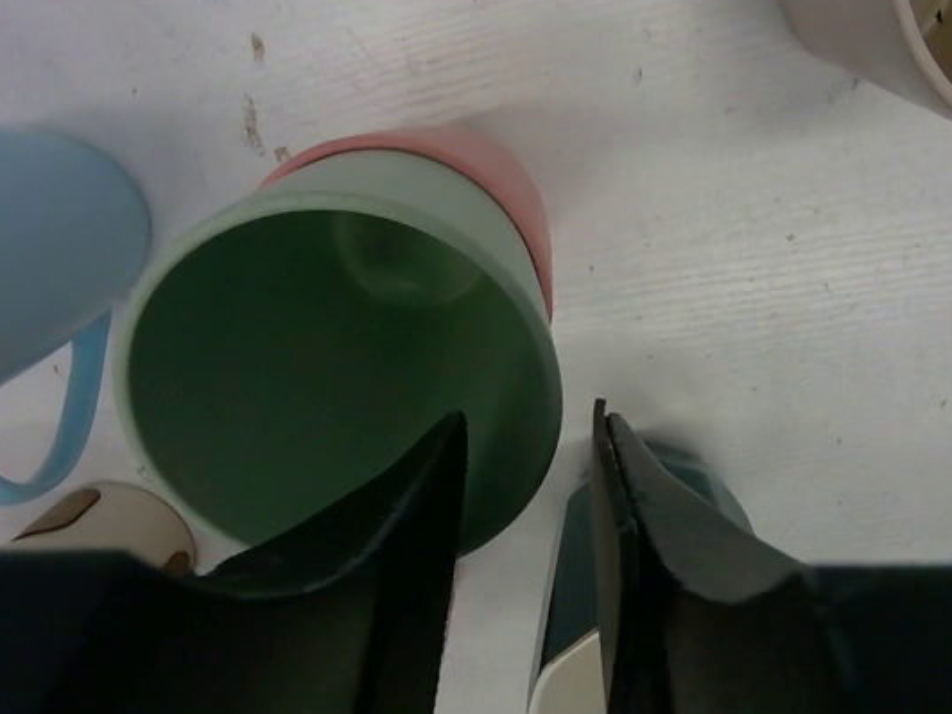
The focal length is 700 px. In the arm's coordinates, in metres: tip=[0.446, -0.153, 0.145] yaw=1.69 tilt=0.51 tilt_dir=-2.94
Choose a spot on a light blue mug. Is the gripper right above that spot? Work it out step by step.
Light blue mug: pixel (45, 248)
Spot straight below the gripper: (528, 440)
Offset right in the image ~ -0.150 m
Offset up in the image ~ 0.024 m
Image right, in the arm's axes = (cos(yaw), sin(yaw)) = (cos(1.69), sin(1.69)) = (-0.119, 0.993)
Image up, in the arm's axes = (-sin(yaw), cos(yaw)) = (-0.993, -0.119)
Move = offset right * image right + offset up * image up = -0.150 * (-0.119, 0.993) + 0.024 * (-0.993, -0.119) = (-0.006, -0.152) m
New position = tip + move = (0.446, -0.153) + (-0.006, -0.152) = (0.440, -0.305) m
Length of the move = sqrt((-0.006)**2 + (-0.152)**2) = 0.152 m
Lined up (within 0.02 m)? 0.152 >= 0.02, so no
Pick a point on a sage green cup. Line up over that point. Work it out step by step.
Sage green cup: pixel (323, 374)
Spot straight below the gripper: (528, 440)
Offset right in the image ~ -0.056 m
Offset up in the image ~ 0.000 m
Image right, in the arm's axes = (cos(yaw), sin(yaw)) = (cos(1.69), sin(1.69)) = (-0.119, 0.993)
Image up, in the arm's axes = (-sin(yaw), cos(yaw)) = (-0.993, -0.119)
Move = offset right * image right + offset up * image up = -0.056 * (-0.119, 0.993) + 0.000 * (-0.993, -0.119) = (0.007, -0.056) m
New position = tip + move = (0.446, -0.153) + (0.007, -0.056) = (0.453, -0.209) m
Length of the move = sqrt(0.007**2 + (-0.056)**2) = 0.056 m
Lined up before moving (within 0.02 m)? 0.056 >= 0.02, so no
